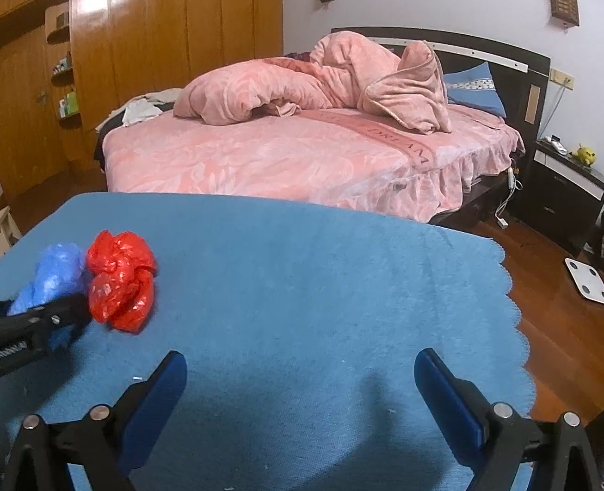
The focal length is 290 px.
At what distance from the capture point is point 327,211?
0.270 metres

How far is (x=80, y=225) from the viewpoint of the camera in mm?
278

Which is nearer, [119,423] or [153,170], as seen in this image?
[119,423]

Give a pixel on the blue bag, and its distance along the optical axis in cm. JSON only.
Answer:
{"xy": [55, 275], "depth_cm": 13.7}

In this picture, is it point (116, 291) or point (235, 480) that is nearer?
point (235, 480)

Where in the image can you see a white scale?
(587,282)

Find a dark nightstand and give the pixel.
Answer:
(569, 187)

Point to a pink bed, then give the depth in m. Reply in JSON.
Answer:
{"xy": [277, 159], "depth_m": 0.544}

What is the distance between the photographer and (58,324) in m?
0.119

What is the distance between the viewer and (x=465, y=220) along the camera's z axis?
40.86 inches

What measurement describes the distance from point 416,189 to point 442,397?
26.91 inches

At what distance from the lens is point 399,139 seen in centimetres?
71.1

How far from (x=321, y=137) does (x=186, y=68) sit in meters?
2.609

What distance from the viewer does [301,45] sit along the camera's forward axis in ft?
8.634

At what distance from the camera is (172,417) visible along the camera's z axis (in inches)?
4.56

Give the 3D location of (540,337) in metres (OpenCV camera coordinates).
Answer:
(0.835, 0.294, 0.687)

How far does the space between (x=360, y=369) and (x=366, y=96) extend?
2.787 ft

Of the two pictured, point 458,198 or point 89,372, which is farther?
point 458,198

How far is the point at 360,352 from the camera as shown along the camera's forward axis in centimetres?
15.1

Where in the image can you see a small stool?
(4, 233)

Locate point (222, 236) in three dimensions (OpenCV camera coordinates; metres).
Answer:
(-0.069, -0.009, 0.240)

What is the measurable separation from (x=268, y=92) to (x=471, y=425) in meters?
0.912
